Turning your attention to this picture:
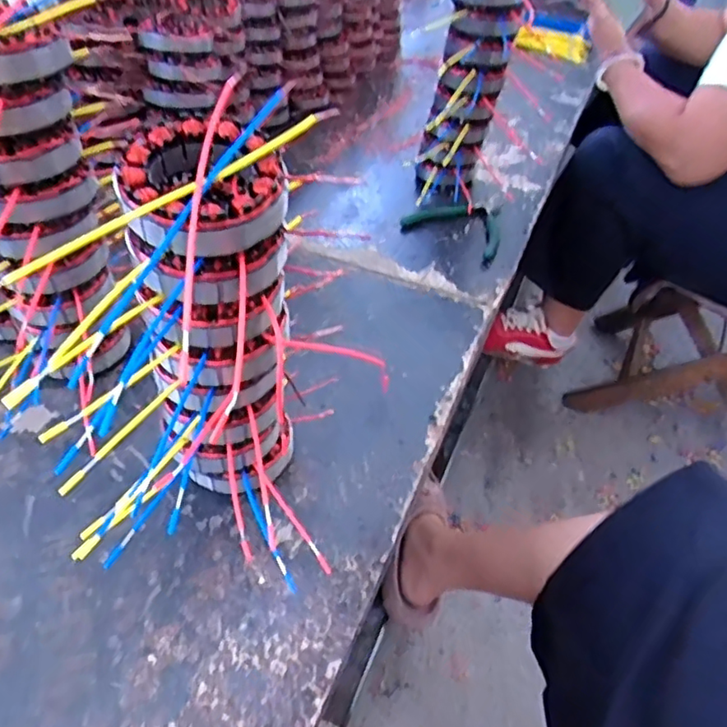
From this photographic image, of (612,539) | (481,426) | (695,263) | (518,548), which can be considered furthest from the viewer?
(481,426)

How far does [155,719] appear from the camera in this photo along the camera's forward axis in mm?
355

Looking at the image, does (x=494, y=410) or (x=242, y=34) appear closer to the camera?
(x=242, y=34)

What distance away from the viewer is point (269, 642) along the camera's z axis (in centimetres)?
39.0

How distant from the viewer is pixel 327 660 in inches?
15.11

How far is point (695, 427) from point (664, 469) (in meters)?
0.118

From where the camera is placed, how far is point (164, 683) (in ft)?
1.215

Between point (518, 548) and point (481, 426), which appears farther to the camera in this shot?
point (481, 426)

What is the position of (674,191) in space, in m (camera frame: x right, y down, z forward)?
(0.457, -0.253, 0.876)

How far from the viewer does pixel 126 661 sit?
1.235 feet

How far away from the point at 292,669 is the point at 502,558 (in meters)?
0.356

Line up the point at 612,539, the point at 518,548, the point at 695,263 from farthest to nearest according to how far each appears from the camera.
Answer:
the point at 695,263 → the point at 518,548 → the point at 612,539

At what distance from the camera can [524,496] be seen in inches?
43.85

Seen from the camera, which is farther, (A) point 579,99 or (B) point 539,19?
(B) point 539,19

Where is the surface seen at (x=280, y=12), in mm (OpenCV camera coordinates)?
(-126, -529, 901)

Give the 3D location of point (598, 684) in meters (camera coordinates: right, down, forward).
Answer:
(0.218, 0.299, 0.555)

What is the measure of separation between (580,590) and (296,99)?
82.0 cm

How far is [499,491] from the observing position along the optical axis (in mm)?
1118

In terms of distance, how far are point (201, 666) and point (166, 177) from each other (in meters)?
0.300

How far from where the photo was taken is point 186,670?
37.6cm

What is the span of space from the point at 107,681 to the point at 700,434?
3.955ft

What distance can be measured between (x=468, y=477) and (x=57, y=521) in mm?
821

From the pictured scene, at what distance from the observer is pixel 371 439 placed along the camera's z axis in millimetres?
517
